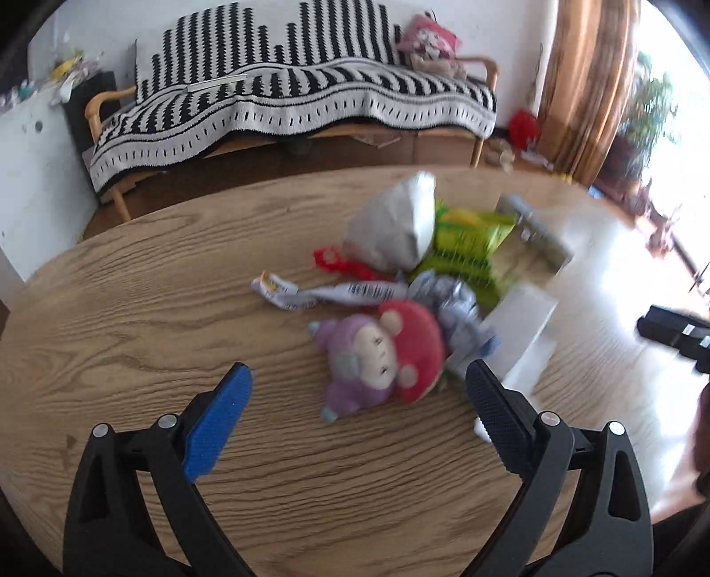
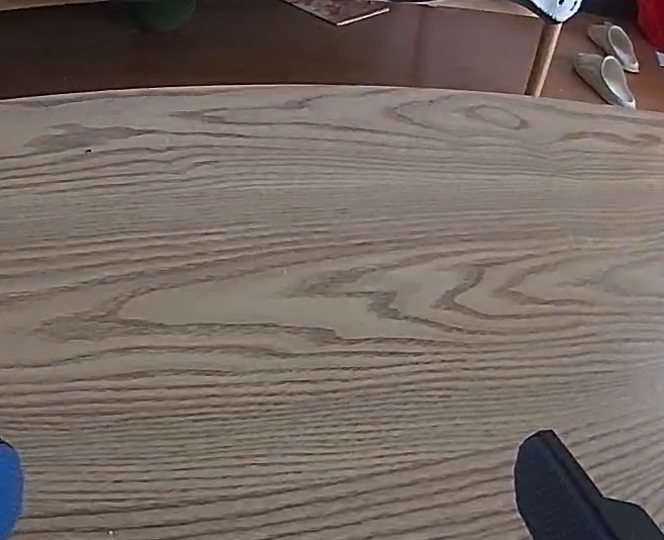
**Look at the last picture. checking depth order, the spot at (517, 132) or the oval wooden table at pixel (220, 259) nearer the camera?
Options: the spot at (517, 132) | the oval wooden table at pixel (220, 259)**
the oval wooden table at pixel (220, 259)

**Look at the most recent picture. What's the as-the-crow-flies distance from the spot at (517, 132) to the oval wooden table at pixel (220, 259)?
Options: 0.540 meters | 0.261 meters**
0.261 meters

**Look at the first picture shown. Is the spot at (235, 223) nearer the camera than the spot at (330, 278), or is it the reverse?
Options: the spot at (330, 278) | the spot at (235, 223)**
the spot at (330, 278)

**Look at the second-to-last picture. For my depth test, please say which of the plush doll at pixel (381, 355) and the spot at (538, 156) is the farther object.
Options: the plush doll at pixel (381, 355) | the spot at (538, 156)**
the spot at (538, 156)

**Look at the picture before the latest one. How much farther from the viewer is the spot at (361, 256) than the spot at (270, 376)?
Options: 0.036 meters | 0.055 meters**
0.036 meters

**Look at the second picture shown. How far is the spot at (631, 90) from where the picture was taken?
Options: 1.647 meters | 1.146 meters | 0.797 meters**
1.647 meters

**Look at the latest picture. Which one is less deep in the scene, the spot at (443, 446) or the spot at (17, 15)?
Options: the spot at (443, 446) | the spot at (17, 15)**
the spot at (443, 446)

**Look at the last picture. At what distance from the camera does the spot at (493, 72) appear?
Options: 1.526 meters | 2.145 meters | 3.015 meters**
1.526 meters

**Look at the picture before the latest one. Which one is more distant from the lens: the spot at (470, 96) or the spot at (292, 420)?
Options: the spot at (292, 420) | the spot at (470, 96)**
the spot at (470, 96)

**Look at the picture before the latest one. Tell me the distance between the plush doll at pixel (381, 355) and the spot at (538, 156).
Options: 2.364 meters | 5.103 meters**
2.364 meters

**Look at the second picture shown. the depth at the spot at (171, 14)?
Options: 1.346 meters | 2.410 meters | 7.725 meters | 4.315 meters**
1.346 meters

